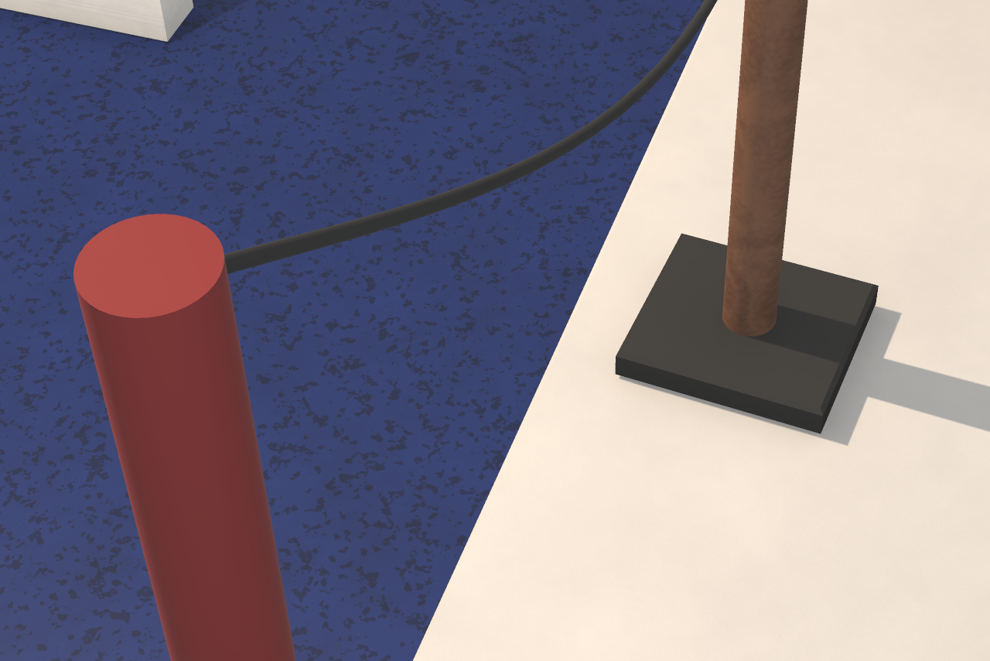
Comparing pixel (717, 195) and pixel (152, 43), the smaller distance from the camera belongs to pixel (717, 195).
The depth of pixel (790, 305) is 854 millimeters.
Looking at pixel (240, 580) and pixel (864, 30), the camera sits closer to pixel (240, 580).
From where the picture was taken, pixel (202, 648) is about 391 millimeters away.
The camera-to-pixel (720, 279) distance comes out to 866 millimeters.
